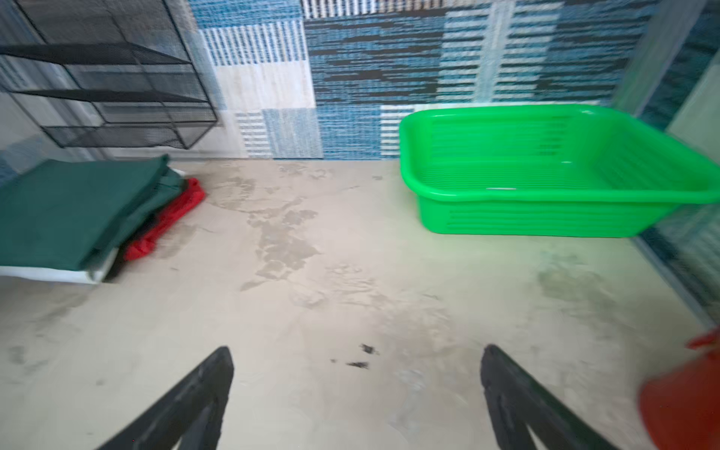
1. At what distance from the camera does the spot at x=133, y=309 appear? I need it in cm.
about 33.9 cm
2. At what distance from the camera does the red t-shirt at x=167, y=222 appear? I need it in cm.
about 45.2 cm
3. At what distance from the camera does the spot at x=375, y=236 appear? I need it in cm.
about 40.1 cm
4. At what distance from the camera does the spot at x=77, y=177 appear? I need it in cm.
about 43.1 cm
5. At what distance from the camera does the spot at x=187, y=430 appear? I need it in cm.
about 7.3 cm
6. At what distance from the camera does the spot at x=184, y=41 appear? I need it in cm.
about 51.1 cm
